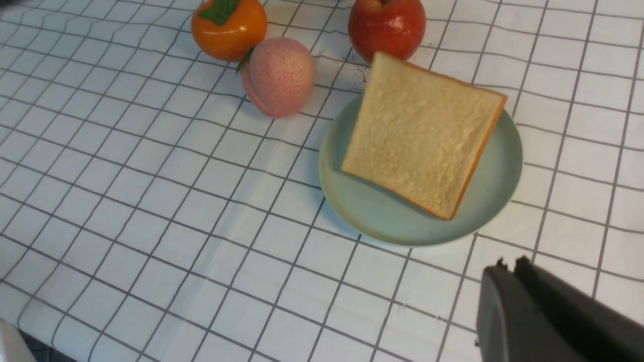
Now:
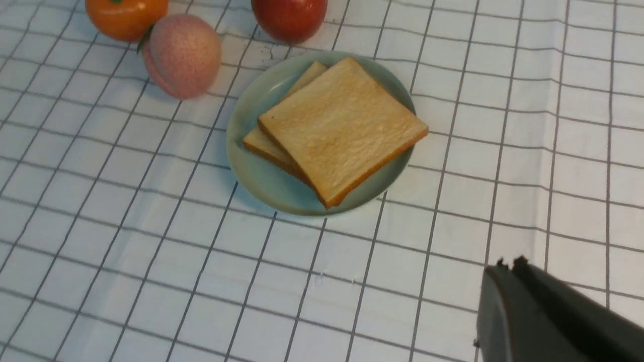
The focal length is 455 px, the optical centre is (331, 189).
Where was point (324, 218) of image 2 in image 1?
[409, 247]
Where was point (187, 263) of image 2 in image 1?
[271, 276]
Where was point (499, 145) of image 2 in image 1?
[611, 185]
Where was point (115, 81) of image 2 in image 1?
[214, 97]
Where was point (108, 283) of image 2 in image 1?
[196, 287]
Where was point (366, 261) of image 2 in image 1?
[453, 297]
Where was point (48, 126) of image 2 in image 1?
[150, 135]
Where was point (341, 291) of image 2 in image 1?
[425, 325]
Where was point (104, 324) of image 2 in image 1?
[190, 325]
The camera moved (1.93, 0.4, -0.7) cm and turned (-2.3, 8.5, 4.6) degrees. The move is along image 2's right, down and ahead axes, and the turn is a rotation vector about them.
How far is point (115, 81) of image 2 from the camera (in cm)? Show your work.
Match in image 1: (214, 97)
Lens distortion: small
Corrected for the turn = (214, 97) rotated by (2.3, -8.5, -4.6) degrees = (129, 86)
Parallax in x = 129 - 115 = 14 px
Pixels from centre = 129 - 331 = -202 px
Depth = (focal length * move right - pixels from centre * move ahead) / parallax = (455 * 1.93 - (-202) * (-0.7)) / 14 = (878.15 - 141.4) / 14 = 736.75 / 14 = 52.6 cm
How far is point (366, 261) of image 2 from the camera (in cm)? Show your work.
Match in image 1: (453, 297)
Lens distortion: small
Corrected for the turn = (453, 297) rotated by (2.3, -8.5, -4.6) degrees = (389, 268)
Parallax in x = 389 - 366 = 23 px
Pixels from centre = 389 - 331 = 58 px
Depth = (focal length * move right - pixels from centre * move ahead) / parallax = (455 * 1.93 - 58 * (-0.7)) / 23 = (878.15 - (-40.6)) / 23 = 918.75 / 23 = 39.9 cm
